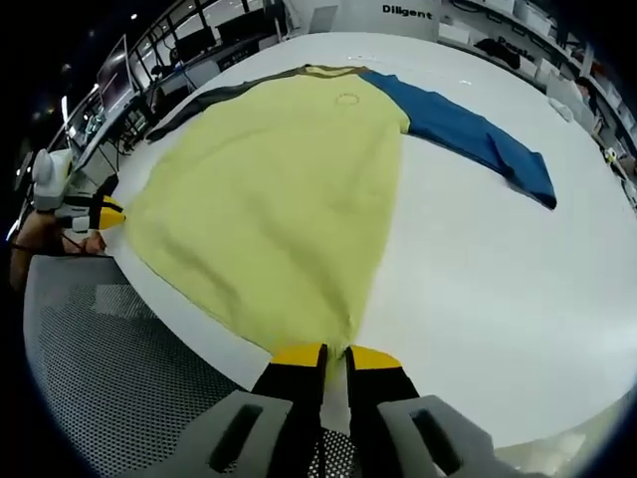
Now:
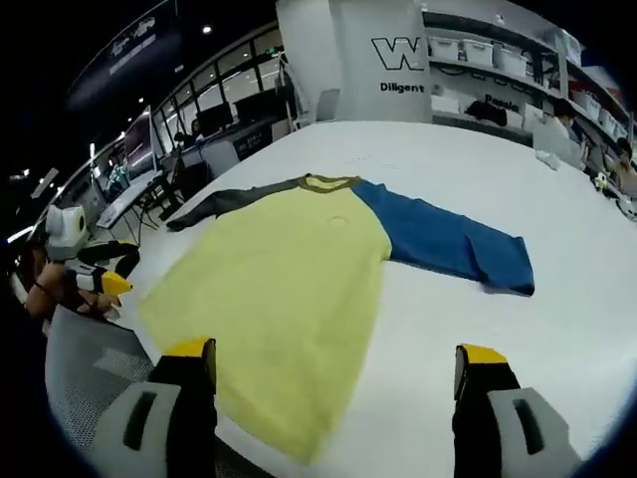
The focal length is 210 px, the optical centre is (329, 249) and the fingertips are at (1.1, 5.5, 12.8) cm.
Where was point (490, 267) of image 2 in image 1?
[515, 166]
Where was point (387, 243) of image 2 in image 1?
[405, 118]
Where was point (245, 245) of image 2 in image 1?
[236, 127]
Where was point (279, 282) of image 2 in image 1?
[278, 154]
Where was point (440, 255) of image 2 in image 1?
[463, 141]
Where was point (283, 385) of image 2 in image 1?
[285, 270]
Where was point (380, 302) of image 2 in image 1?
[401, 168]
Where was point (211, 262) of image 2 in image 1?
[199, 151]
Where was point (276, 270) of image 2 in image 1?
[274, 143]
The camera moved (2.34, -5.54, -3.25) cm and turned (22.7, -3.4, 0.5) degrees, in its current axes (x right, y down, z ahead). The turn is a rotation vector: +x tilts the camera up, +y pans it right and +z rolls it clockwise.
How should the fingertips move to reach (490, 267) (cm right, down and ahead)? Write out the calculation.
Same point in image 1: (515, 166)
Lens distortion: too large to triangulate
Depth: about 19.9 cm
Right of the camera: about 19.6 cm
Down from the camera: about 2.2 cm
From the fingertips = (right, down, depth) - fingertips = (19.6, 2.2, 19.9) - (1.1, 5.5, 12.8) = (18.5, -3.3, 7.1) cm
Between the fingers? no
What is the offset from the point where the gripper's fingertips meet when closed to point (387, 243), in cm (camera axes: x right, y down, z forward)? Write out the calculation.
Same point in image 1: (405, 118)
Lens distortion: too large to triangulate
Depth: about 25.8 cm
Right of the camera: about 7.4 cm
Down from the camera: about -0.7 cm
From the fingertips = (right, down, depth) - fingertips = (7.4, -0.7, 25.8) - (1.1, 5.5, 12.8) = (6.3, -6.2, 13.0) cm
Between the fingers? no
